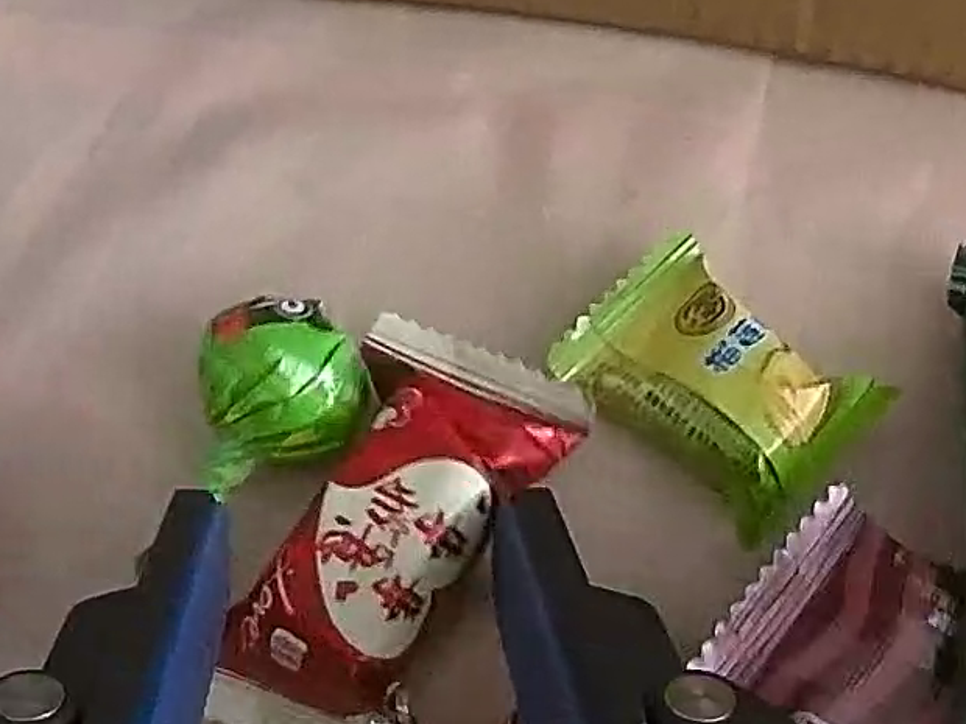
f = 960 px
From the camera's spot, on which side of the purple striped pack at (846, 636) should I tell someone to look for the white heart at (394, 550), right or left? Left
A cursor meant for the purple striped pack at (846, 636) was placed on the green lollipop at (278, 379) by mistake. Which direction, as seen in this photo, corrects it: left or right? Right
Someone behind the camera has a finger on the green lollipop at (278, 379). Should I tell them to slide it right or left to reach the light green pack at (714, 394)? Right
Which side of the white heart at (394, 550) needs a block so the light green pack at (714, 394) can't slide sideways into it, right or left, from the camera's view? Right
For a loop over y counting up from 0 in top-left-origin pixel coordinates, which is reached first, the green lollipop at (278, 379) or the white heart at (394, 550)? The green lollipop
